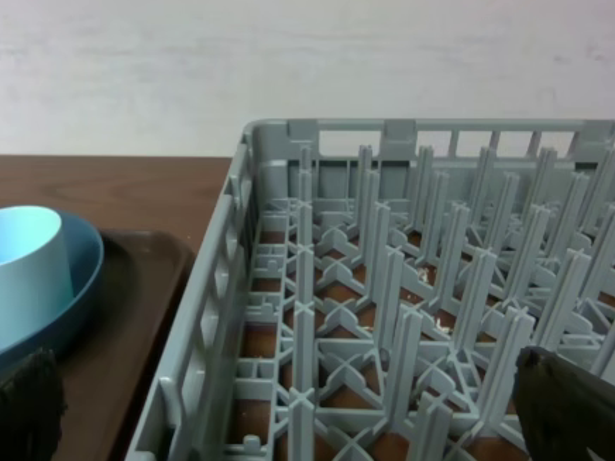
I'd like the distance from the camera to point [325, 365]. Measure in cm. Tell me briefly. About 30.8 cm from the camera.
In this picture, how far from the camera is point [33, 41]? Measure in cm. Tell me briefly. 53.9 cm from the camera.
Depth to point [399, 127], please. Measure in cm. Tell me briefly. I'd estimate 44.5 cm.
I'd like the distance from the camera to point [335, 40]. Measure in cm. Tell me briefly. 53.8 cm.
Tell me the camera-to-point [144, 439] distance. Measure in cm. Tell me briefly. I'd estimate 16.0 cm.
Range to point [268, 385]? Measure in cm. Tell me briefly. The depth is 28.9 cm.
